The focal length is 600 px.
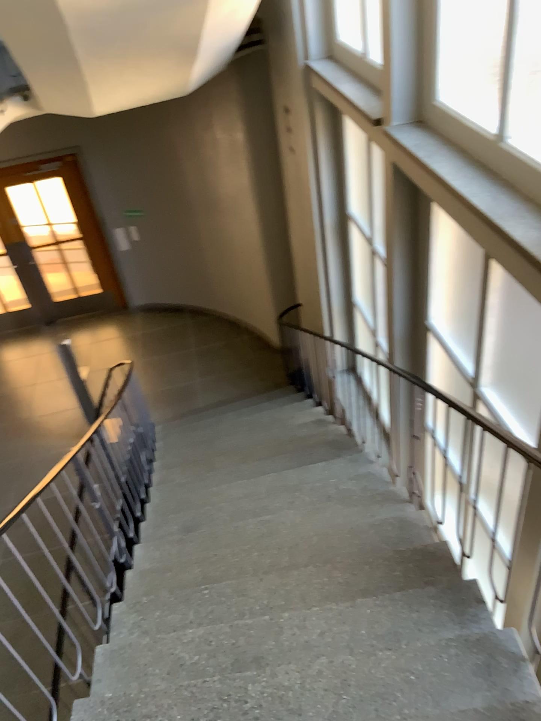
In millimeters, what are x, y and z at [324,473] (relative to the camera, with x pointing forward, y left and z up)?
(4164, -380, -834)

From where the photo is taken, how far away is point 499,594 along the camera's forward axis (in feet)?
8.66

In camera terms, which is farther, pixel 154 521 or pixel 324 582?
pixel 154 521

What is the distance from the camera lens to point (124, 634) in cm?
262

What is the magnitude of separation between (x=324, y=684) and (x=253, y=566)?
3.12 ft

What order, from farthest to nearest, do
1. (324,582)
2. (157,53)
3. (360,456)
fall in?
(360,456) > (157,53) > (324,582)

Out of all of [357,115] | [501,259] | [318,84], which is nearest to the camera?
[501,259]

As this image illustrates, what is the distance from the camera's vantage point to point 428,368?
3.63 m

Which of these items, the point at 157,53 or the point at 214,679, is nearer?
the point at 214,679

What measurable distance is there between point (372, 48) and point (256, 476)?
281 cm

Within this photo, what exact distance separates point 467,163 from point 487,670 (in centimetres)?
193

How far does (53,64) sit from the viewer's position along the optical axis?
3.67 meters

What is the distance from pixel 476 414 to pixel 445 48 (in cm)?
171

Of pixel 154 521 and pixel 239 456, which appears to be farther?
pixel 239 456

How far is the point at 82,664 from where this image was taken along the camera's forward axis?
235cm

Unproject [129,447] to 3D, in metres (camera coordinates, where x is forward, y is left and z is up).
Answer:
(4.30, 1.00, -0.68)

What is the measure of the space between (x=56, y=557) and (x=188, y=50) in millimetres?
3158

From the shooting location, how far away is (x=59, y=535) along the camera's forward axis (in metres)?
2.45

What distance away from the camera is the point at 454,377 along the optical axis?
3260mm

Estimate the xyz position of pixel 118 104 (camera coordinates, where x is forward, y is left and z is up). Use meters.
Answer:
(4.55, 1.14, 1.88)

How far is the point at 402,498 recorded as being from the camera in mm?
3523

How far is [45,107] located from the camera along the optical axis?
14.6 feet

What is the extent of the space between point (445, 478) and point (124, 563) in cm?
194
